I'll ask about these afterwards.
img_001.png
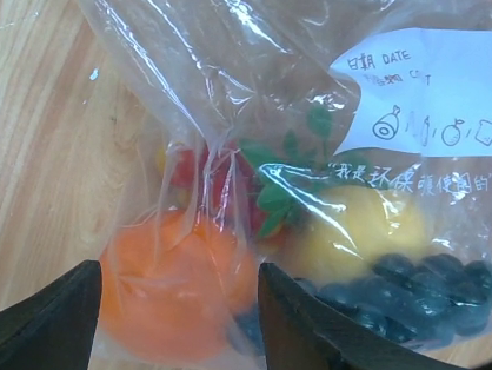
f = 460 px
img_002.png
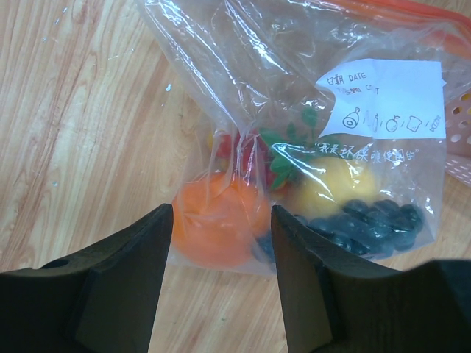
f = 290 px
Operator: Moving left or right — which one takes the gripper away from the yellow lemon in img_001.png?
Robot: left
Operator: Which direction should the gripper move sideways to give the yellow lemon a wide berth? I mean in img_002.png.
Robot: left
